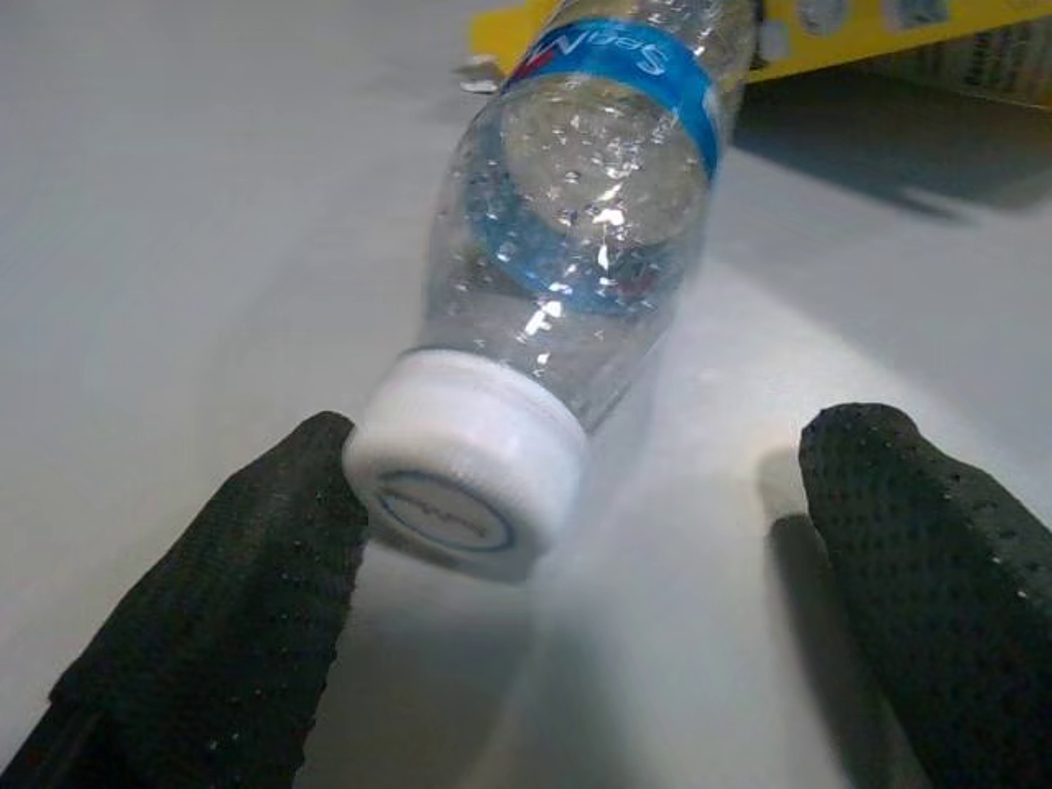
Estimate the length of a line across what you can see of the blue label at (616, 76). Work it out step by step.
Actual size ≈ 3.5 cm
Edge pixels: (535, 42), (717, 118)
Size in pixels = √((717 - 535)² + (118 - 42)²) = 197 px
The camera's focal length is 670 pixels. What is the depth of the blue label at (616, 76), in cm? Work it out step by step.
Distance from the camera = focal length · actual size / size in pixels = 670 · 3.5 / 197 = 11.9 cm
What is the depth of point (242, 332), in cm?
14.8
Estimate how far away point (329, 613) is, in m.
0.080
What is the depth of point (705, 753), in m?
0.086
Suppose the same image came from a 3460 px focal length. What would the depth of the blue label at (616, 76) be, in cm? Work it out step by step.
Distance from the camera = focal length · actual size / size in pixels = 3460 · 3.5 / 197 = 61.5 cm
